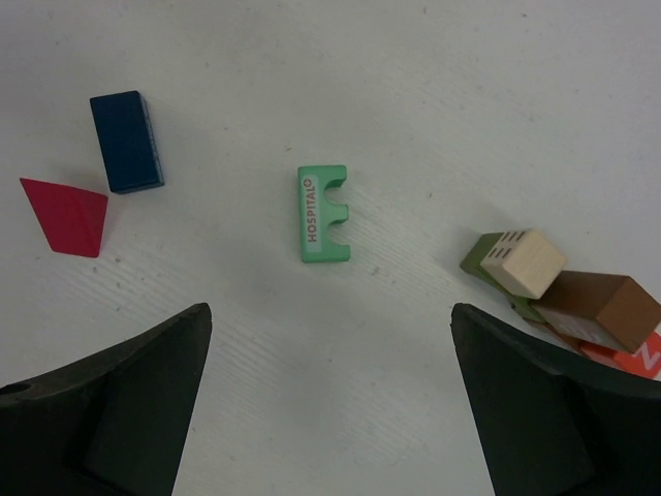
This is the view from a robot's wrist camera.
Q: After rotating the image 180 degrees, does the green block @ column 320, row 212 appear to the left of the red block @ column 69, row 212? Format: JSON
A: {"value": "yes"}
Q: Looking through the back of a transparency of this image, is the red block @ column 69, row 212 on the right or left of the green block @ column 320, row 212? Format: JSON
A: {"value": "right"}
